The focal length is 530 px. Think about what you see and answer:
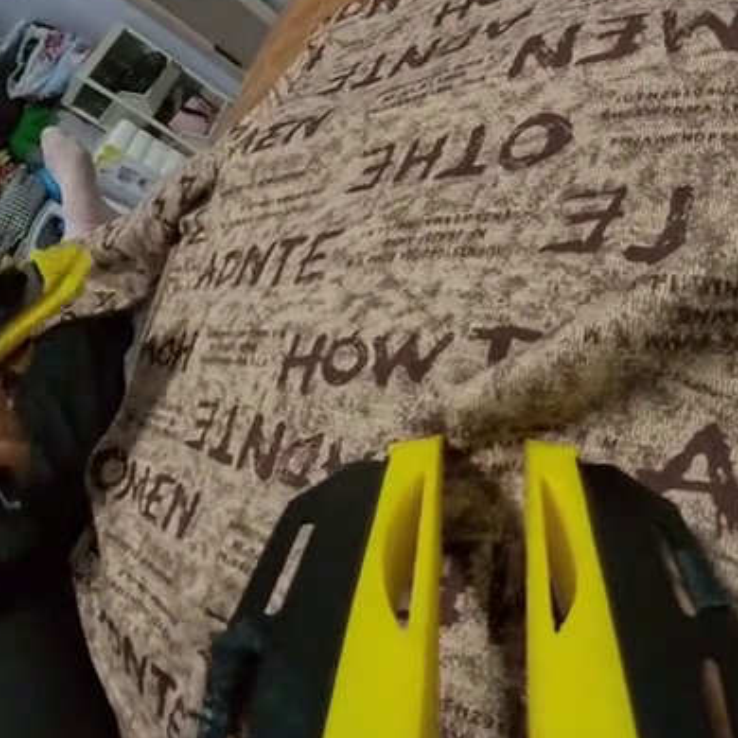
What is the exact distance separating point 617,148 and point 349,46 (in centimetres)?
31.5

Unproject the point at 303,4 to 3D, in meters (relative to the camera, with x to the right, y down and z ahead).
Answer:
(-0.108, -0.484, 0.642)

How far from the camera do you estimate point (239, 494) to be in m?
0.29

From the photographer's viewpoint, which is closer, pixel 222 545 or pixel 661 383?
pixel 661 383

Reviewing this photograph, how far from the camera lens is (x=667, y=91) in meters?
0.19

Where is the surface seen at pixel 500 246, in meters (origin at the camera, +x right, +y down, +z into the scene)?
(0.053, -0.052, 0.219)

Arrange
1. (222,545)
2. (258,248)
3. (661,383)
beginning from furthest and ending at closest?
(258,248)
(222,545)
(661,383)

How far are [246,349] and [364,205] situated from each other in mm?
112

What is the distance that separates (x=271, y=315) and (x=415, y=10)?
0.900 ft

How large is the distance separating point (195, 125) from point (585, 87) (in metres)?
2.53

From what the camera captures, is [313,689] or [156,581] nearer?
[313,689]

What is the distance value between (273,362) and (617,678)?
270mm

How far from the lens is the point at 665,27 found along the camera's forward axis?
203mm

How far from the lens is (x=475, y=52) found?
0.30m

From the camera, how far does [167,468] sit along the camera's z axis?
14.40 inches

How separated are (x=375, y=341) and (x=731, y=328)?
0.16m

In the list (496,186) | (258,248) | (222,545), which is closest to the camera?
(496,186)

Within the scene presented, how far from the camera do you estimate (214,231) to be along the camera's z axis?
0.45 metres

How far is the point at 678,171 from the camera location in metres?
0.17

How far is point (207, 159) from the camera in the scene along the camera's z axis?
478mm

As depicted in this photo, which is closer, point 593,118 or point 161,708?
point 593,118

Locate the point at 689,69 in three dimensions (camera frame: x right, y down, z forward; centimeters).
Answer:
(12.7, -13.7, 18.5)

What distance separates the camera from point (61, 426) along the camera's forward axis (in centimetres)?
50.4
